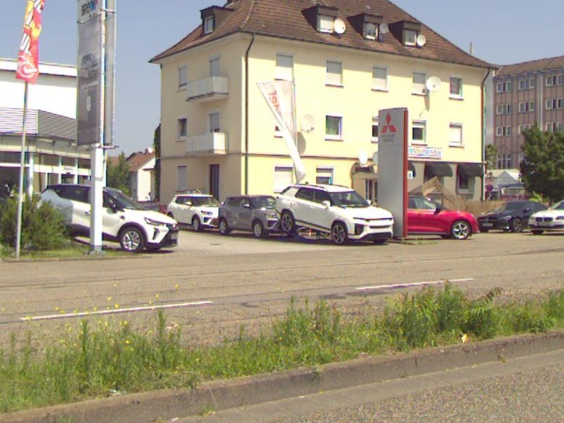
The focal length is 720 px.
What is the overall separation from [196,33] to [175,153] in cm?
679

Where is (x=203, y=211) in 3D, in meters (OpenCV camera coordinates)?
(-3.50, -0.03, 31.02)

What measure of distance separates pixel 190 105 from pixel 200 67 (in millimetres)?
2256

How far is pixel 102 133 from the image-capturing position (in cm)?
1738

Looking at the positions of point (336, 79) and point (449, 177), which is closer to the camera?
point (336, 79)

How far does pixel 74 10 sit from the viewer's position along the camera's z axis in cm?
1795

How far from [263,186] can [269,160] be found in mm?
1318

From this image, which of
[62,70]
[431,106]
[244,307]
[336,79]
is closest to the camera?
[244,307]

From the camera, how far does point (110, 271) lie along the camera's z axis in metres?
13.4

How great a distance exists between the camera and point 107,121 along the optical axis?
56.3ft

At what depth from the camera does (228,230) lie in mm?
28904

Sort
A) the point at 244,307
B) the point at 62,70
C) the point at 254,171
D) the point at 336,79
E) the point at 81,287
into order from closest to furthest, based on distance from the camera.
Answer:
the point at 244,307, the point at 81,287, the point at 62,70, the point at 254,171, the point at 336,79

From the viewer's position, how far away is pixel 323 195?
77.6 ft

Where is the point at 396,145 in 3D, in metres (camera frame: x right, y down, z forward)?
(3.71, -2.11, 24.30)

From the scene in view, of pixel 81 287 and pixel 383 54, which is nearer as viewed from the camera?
pixel 81 287

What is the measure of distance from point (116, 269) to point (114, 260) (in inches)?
56.6

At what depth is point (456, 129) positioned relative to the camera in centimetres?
4614

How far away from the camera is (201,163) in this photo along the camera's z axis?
38.9 meters

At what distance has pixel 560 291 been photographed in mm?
8356

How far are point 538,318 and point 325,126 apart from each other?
33.4m

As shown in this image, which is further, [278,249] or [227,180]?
[227,180]

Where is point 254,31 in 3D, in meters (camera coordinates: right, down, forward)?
(-1.44, -8.82, 36.26)

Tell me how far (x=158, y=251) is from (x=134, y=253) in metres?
0.66
